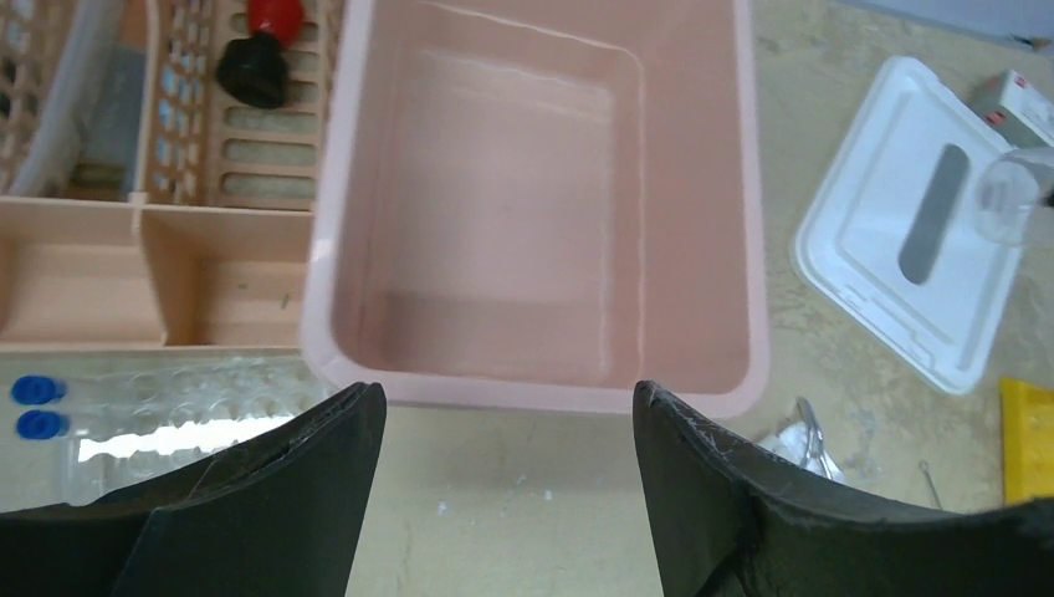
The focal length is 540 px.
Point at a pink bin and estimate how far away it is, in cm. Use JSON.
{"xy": [536, 273], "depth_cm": 38.7}
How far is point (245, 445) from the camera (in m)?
0.10
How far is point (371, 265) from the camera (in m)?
0.36
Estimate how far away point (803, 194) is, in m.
0.47
